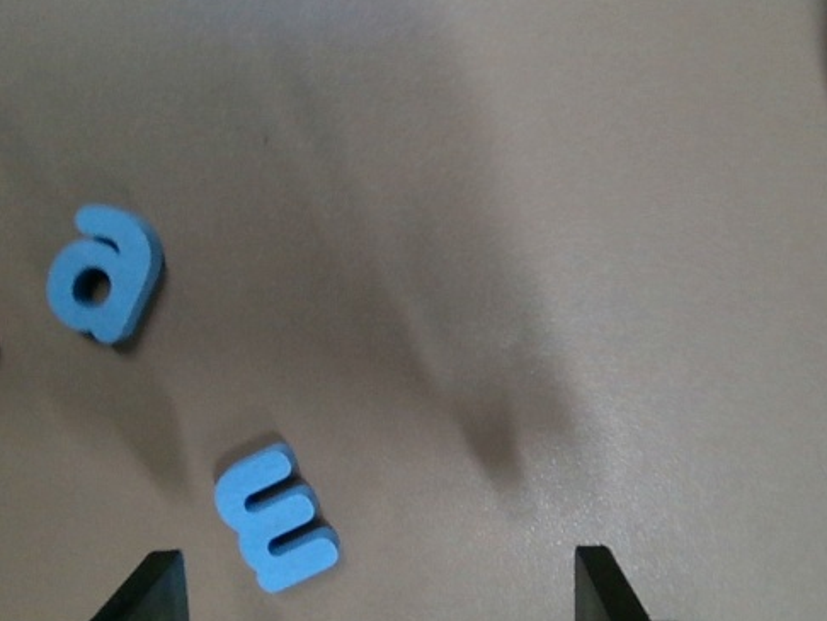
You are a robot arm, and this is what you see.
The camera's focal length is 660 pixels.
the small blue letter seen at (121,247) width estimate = 0.025 meters
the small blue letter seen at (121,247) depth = 0.171 meters
